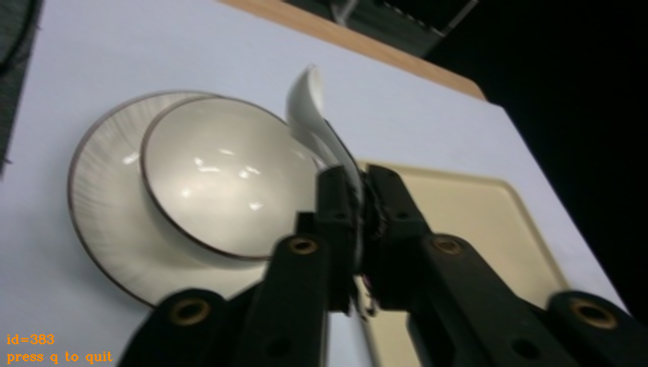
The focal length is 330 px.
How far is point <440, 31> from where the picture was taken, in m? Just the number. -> 2.72
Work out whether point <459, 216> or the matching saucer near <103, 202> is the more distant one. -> point <459, 216>
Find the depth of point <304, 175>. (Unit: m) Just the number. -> 0.24
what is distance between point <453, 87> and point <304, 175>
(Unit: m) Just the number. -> 0.59
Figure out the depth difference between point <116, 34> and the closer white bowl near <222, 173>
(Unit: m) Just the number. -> 0.05
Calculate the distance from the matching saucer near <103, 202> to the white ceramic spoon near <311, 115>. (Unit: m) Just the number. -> 0.16
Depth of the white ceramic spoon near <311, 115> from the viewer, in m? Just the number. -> 0.14
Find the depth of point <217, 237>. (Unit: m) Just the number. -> 0.23
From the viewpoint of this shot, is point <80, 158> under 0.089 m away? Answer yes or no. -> No
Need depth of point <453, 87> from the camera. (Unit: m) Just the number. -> 0.71
